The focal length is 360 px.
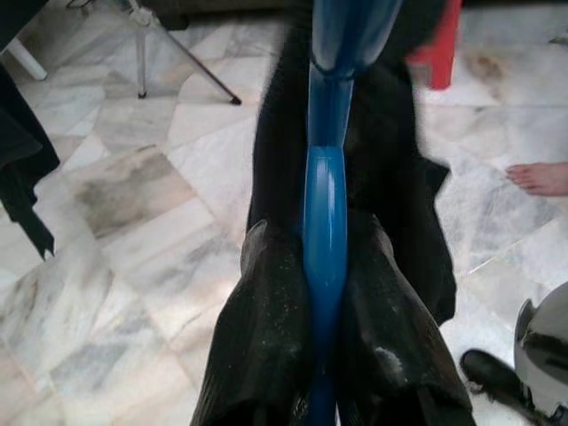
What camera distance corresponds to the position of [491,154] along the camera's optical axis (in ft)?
3.22

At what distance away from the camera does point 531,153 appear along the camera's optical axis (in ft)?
3.15

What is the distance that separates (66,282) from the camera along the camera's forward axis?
98.2 cm

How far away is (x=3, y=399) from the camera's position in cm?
85.5

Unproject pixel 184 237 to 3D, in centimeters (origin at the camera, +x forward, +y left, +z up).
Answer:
(98.8, 28.7, -6.8)

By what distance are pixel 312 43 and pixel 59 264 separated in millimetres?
1167

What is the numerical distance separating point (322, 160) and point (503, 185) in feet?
3.31

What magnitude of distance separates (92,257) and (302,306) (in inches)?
43.25

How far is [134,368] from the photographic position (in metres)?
0.83

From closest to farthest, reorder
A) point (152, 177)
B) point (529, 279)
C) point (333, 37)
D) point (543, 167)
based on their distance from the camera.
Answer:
1. point (333, 37)
2. point (529, 279)
3. point (543, 167)
4. point (152, 177)

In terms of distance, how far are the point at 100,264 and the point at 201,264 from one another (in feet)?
0.97

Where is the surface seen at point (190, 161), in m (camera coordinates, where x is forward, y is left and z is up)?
(1.126, 0.308, 0.157)

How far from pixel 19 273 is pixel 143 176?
439 mm

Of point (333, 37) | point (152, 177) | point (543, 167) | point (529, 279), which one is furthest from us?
point (152, 177)

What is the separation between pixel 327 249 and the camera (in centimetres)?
7.0

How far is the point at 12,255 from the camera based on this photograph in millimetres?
1069

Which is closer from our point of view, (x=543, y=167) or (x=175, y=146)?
(x=543, y=167)

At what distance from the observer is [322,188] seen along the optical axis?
7.5 centimetres

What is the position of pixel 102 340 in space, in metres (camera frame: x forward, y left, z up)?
(0.881, 0.458, -0.313)

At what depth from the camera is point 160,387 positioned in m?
0.80

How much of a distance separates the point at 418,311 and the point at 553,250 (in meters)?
0.95

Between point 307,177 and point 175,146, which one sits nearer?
point 307,177

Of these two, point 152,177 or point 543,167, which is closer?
point 543,167
